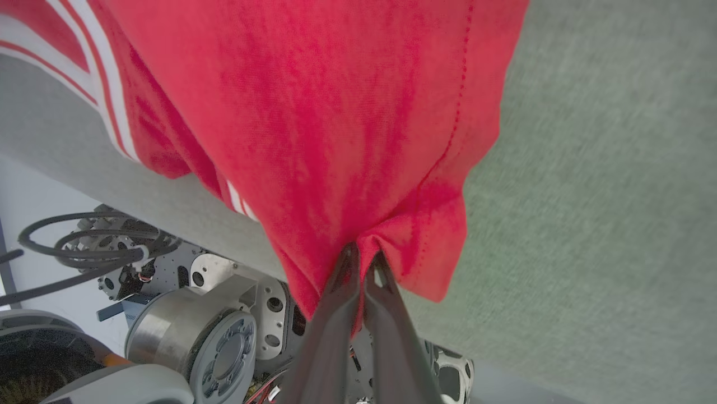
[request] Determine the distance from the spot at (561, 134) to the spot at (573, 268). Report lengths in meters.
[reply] It's about 0.051 meters.
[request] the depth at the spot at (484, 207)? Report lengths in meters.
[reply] Close to 0.103 meters.
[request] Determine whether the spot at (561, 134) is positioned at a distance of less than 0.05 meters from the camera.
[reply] No.
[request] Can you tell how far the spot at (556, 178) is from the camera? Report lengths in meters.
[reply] 0.093 meters, roughly.
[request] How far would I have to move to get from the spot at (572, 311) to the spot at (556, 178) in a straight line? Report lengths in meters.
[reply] About 0.056 meters apart.
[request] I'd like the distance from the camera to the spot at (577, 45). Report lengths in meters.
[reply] 0.078 meters, roughly.
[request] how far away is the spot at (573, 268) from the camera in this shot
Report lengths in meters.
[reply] 0.102 meters, roughly.
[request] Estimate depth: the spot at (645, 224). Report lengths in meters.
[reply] It's 0.089 meters away.
